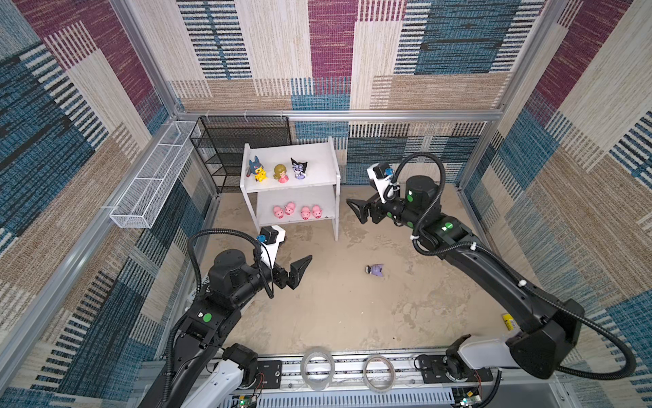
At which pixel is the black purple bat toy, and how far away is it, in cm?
(299, 168), 74.9 cm
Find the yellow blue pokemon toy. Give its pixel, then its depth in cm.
(256, 168), 74.9 cm
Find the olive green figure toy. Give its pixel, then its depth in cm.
(279, 169), 75.3 cm
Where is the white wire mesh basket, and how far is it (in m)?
(139, 205), 0.717 m
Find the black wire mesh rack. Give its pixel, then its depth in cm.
(221, 140), 106.4 cm
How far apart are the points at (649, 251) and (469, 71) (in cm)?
67.6
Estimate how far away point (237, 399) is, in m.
0.725
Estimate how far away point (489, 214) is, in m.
1.076
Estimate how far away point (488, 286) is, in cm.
47.7
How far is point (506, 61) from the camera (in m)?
0.845
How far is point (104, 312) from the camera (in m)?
0.652
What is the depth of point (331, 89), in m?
0.914
